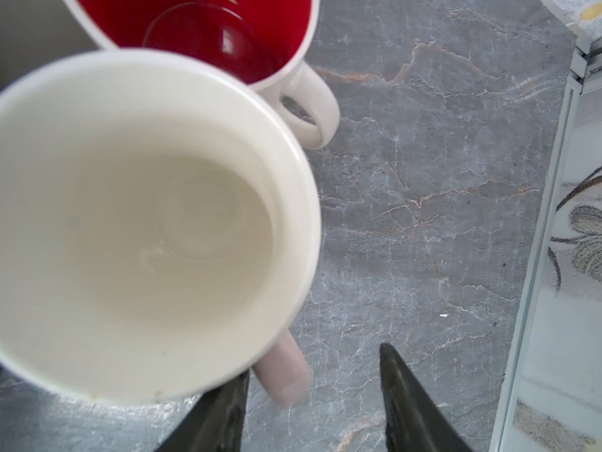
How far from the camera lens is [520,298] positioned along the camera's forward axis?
245mm

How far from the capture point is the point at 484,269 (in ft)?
0.76

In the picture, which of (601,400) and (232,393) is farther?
(601,400)

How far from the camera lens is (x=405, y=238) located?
0.21m

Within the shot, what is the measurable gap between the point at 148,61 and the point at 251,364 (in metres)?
0.07

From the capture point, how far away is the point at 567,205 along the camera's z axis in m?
0.30

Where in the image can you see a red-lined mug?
(210, 27)

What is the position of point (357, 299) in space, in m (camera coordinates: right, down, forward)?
(0.044, 0.052, 0.196)

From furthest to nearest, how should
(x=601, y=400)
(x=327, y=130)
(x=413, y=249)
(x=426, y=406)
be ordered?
1. (x=601, y=400)
2. (x=413, y=249)
3. (x=327, y=130)
4. (x=426, y=406)

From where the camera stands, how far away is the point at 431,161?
0.21 meters

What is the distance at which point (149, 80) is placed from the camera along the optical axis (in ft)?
0.21

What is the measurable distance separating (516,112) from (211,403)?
12.73 inches

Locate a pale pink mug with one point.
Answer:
(120, 227)

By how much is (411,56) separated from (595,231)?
0.29 metres

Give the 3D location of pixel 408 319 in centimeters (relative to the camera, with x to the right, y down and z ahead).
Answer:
(9.0, 7.2, 20.9)

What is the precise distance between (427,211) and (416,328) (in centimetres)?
9.3

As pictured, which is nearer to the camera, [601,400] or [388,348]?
[388,348]

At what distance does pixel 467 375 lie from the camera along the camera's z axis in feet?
0.75

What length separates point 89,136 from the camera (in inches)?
2.74
